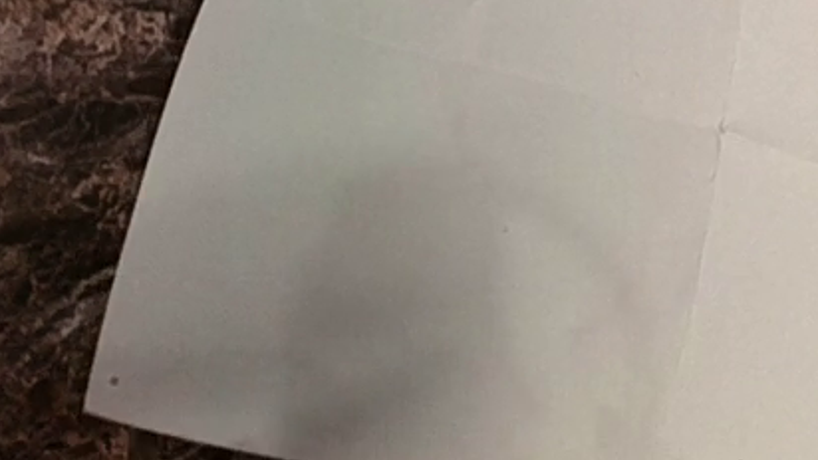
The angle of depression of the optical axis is 60 deg.
